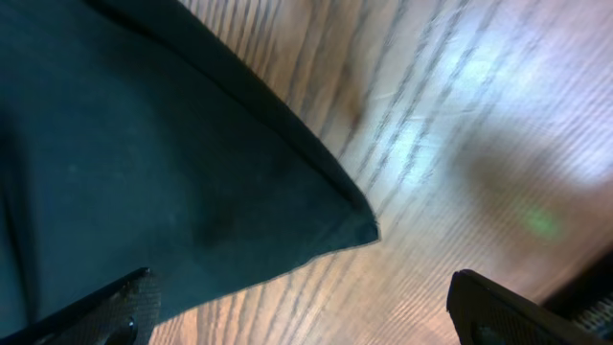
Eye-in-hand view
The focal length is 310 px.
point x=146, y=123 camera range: 12.2cm
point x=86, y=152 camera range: 12.9cm
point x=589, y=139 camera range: 13.2cm
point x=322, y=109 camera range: 12.3cm
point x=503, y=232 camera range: 16.0cm
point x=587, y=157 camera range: 13.7cm
